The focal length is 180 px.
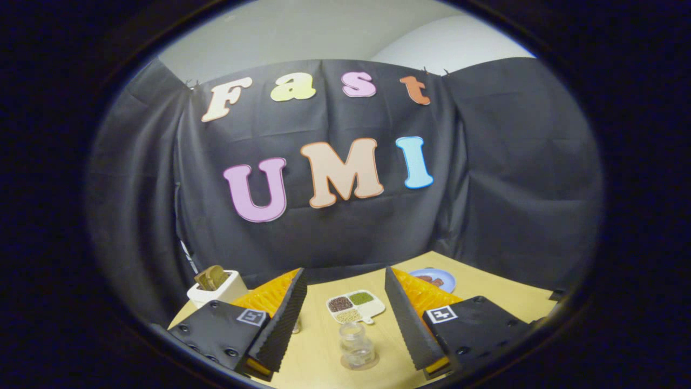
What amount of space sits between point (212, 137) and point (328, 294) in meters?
0.90

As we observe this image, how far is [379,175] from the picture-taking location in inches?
31.79

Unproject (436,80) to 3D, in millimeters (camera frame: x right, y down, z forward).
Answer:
(722, -1163, 1013)

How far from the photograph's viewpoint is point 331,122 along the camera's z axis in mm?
748

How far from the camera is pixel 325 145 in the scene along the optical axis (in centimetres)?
72.7

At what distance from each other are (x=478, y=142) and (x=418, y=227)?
0.84 meters

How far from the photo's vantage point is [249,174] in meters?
0.65

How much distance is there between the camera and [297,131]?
0.70m

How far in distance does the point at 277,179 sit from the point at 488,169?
4.076ft

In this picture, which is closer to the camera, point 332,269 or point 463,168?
point 332,269

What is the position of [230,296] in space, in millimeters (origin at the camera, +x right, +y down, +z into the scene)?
(-324, 295, 322)

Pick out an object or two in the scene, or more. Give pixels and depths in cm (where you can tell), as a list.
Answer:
- white sectioned dish (356, 307): 42.0 cm
- wooden table (496, 289)
- blue plate (437, 279): 52.2 cm

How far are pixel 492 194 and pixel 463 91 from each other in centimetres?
95.9

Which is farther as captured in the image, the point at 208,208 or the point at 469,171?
the point at 469,171

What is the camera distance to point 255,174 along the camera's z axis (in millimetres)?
659

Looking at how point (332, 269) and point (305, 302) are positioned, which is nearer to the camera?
point (305, 302)

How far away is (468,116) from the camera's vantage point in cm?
96.7

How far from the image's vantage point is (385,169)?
81.8cm
